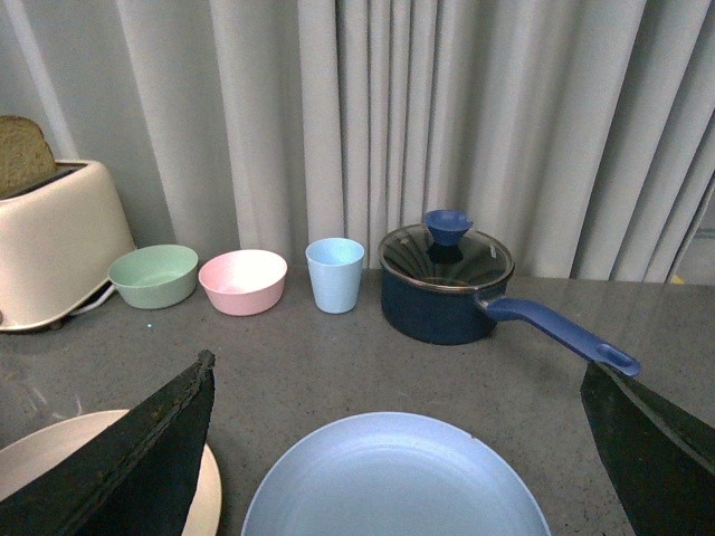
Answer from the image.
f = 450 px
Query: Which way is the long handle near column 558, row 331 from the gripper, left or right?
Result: Right.
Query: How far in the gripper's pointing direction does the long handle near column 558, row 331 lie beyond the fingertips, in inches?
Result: Around 10.2 inches.
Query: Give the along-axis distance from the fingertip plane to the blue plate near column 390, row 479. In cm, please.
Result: Around 16.4 centimetres.
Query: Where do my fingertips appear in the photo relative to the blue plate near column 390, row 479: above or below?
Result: Above.
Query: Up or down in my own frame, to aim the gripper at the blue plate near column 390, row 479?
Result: Down.
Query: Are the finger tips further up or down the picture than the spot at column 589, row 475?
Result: Up.
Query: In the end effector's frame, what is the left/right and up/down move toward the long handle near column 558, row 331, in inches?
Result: Right 7.1 inches / down 7.4 inches.
